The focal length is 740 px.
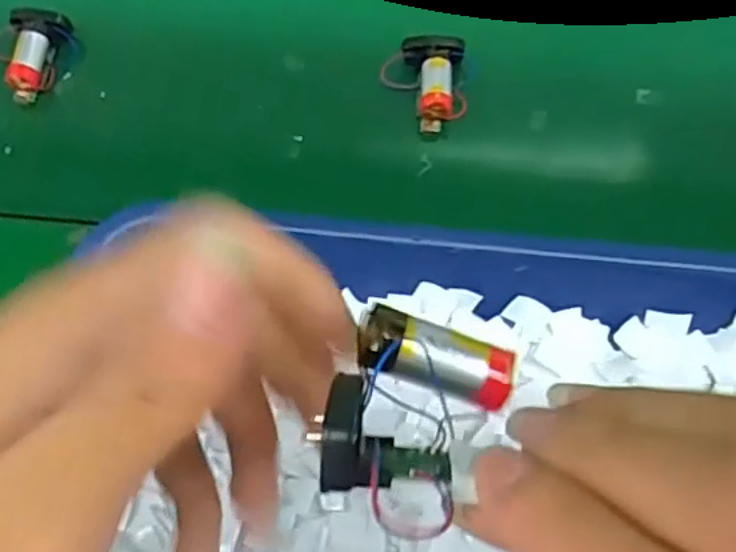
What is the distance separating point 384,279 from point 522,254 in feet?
0.204

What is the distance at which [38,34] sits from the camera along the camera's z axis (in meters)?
0.405

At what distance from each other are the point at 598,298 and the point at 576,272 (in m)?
0.016

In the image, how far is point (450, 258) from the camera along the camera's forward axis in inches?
12.70

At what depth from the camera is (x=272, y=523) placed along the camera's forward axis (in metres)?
0.290

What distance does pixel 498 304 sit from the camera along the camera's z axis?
0.337 meters

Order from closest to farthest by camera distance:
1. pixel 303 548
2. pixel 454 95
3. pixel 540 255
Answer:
1. pixel 303 548
2. pixel 540 255
3. pixel 454 95

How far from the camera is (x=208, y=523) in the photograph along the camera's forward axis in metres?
0.196

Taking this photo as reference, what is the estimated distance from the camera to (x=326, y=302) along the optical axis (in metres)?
0.180

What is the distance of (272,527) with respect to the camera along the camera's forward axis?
0.950ft

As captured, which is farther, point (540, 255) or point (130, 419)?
point (540, 255)

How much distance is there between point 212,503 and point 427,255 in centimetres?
15.8

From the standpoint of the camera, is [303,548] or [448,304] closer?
[303,548]

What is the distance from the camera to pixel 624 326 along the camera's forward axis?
13.27 inches

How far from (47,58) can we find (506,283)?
10.93 inches

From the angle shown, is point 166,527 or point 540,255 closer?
point 166,527

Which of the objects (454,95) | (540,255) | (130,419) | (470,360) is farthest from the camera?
(454,95)

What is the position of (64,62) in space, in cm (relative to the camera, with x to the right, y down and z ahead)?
(-17.1, -12.1, 41.9)

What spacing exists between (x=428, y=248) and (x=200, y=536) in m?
0.166

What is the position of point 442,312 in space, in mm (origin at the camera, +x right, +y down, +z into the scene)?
(34, 17, 339)

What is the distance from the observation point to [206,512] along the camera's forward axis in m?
0.197

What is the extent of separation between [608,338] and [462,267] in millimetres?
75

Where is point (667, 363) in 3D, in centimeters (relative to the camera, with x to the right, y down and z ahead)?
(13.3, 3.9, 33.0)
